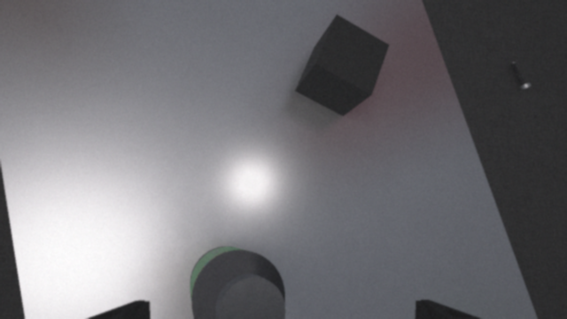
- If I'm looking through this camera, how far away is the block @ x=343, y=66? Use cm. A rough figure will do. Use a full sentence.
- The block @ x=343, y=66 appears at a camera distance of 26 cm.
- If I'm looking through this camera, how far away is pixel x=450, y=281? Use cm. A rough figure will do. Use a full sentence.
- Pixel x=450, y=281 appears at a camera distance of 31 cm.
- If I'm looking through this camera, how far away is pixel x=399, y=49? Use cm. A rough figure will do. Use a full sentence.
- Pixel x=399, y=49 appears at a camera distance of 35 cm.
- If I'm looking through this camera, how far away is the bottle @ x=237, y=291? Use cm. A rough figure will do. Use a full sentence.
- The bottle @ x=237, y=291 appears at a camera distance of 15 cm.
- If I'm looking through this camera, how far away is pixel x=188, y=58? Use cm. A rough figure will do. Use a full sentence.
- Pixel x=188, y=58 appears at a camera distance of 28 cm.
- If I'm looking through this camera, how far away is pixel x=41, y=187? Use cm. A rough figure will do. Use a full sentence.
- Pixel x=41, y=187 appears at a camera distance of 23 cm.
